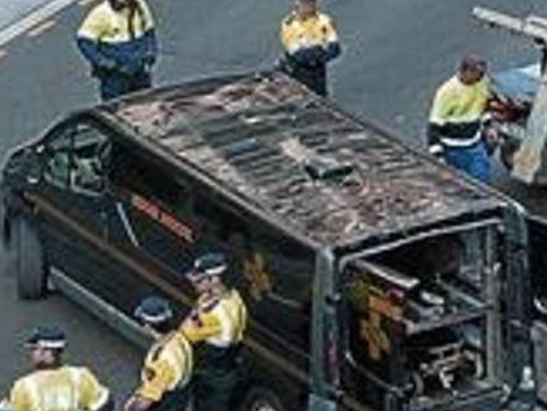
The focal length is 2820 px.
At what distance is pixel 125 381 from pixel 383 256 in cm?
283

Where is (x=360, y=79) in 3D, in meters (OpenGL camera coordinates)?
(0.75, 1.09, -24.44)

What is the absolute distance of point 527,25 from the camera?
69.6 feet

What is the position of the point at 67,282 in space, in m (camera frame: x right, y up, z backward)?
(-1.46, -0.55, -19.93)

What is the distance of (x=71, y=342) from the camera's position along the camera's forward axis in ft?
64.5

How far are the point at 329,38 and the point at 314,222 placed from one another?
211 inches

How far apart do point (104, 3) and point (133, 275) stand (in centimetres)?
534

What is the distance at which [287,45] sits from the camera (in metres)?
22.3

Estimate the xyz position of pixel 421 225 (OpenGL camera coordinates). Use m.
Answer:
(0.89, -0.12, -16.96)

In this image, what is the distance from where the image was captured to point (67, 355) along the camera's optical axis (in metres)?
19.4

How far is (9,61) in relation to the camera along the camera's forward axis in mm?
25250

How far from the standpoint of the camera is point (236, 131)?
734 inches

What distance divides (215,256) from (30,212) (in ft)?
9.15

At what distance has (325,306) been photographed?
16.8 metres

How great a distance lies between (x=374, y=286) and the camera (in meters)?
16.7

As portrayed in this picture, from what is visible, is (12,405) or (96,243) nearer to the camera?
(12,405)

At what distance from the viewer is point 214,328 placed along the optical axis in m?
17.1

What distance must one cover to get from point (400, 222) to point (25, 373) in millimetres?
3537

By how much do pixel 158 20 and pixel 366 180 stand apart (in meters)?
8.84
